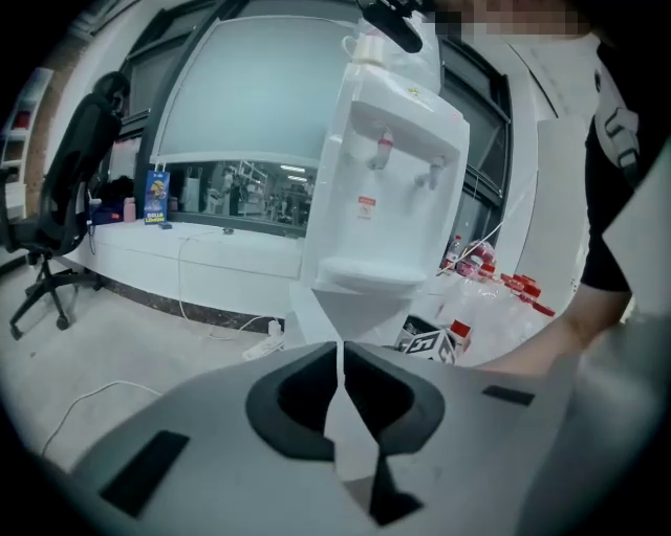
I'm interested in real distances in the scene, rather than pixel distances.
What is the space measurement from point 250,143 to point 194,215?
1.706ft

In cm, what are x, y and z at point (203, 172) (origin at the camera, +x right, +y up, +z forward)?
(-84.8, 59.9, 72.4)

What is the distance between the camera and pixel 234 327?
60.3 centimetres

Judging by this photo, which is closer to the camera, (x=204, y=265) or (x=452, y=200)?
(x=452, y=200)

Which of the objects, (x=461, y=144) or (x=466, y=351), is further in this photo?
(x=466, y=351)

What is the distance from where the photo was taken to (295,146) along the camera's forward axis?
0.72 metres

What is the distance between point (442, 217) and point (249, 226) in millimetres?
873

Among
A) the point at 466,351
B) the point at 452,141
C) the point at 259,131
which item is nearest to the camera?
the point at 452,141

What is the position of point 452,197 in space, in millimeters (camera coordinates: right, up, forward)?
(243, 151, 281)

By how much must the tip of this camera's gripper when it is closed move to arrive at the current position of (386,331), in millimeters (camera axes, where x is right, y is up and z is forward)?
(133, -139, 332)

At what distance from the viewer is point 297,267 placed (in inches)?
22.40

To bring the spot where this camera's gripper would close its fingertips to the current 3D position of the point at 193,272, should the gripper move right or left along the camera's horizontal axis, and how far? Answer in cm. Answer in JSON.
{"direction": "left", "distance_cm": 58.8}

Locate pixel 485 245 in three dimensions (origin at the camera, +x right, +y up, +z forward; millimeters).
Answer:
(993, 147, 837)

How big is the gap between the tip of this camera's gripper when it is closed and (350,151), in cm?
29.7

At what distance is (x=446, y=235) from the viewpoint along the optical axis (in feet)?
1.01

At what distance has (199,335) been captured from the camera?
0.51 metres

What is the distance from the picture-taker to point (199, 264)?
1.629ft

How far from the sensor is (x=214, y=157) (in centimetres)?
65.5

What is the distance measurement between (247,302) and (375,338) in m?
0.50

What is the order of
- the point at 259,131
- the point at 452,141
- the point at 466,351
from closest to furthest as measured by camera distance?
the point at 452,141 → the point at 466,351 → the point at 259,131

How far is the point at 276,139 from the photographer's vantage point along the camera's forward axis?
691 mm

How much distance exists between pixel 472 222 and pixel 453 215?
4.449 feet

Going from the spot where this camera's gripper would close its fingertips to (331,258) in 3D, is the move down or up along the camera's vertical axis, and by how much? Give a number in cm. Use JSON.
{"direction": "up", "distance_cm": 7.1}

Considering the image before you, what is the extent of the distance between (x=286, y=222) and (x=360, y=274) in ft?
2.45

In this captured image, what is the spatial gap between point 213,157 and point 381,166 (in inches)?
39.54

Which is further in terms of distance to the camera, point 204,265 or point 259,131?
point 259,131

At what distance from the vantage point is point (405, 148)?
0.834 ft
